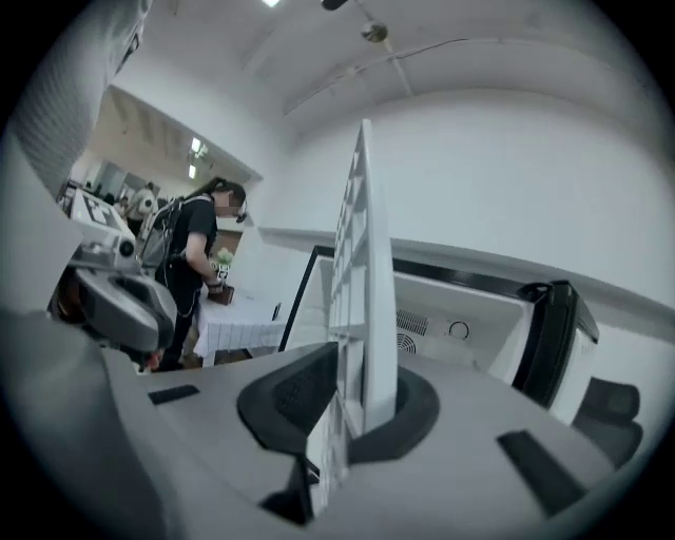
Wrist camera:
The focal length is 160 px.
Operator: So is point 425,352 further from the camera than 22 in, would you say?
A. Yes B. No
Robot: B
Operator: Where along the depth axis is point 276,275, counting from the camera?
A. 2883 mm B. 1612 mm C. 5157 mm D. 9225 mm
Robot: B
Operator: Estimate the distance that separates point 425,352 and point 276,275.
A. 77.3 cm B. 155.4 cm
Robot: B
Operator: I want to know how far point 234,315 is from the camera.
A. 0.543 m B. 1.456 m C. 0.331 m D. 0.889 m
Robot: D
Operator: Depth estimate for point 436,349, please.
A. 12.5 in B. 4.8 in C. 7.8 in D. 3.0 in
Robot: A
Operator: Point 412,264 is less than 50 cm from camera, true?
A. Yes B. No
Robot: A
